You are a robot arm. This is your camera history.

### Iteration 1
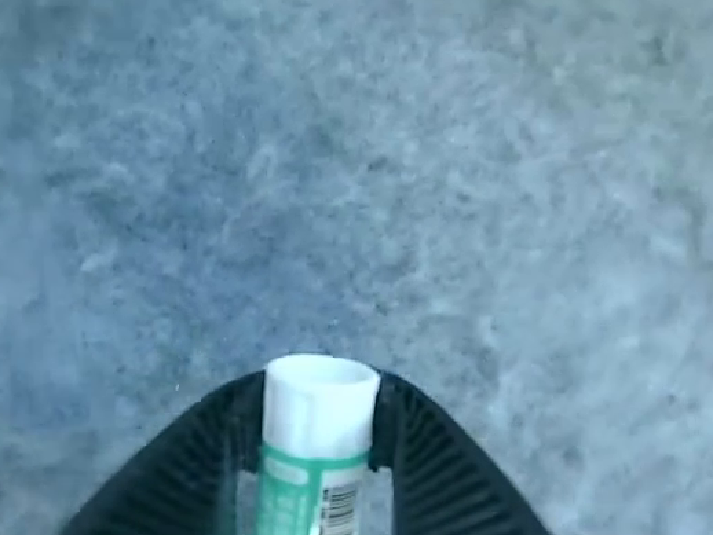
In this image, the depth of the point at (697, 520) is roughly 0.145 metres.

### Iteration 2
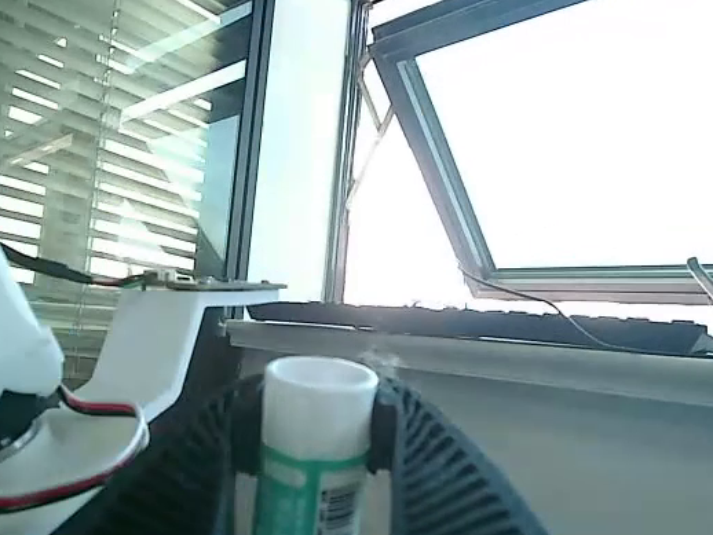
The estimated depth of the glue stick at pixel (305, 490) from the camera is 0.113 metres.
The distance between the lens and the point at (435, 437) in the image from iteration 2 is 0.106 metres.
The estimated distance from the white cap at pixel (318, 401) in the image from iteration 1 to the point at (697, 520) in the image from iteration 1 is 0.099 metres.
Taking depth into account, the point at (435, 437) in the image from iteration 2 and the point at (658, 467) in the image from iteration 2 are 0.370 metres apart.
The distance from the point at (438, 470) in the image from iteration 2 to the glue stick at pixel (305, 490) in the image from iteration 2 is 0.029 metres.
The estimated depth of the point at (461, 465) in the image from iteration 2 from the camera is 0.098 metres.
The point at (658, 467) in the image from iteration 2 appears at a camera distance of 0.410 metres.
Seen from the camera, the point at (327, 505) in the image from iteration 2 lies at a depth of 0.115 metres.
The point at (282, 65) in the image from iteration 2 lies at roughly 0.833 metres from the camera.
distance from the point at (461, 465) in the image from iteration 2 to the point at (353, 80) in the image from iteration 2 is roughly 0.856 metres
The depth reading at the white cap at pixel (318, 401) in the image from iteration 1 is 0.111 metres.
